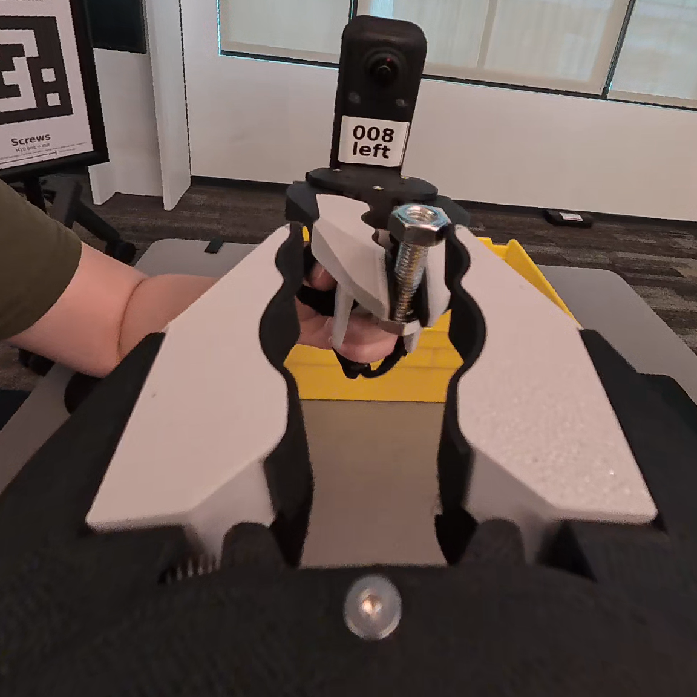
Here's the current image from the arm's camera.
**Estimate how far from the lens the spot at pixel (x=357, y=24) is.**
22.5 cm

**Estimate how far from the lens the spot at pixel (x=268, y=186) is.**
294.1 cm

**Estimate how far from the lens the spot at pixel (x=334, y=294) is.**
23.0 cm

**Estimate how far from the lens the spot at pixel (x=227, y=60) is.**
244.3 cm

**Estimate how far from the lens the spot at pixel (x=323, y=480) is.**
44.1 cm

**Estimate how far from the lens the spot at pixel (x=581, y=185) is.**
288.5 cm

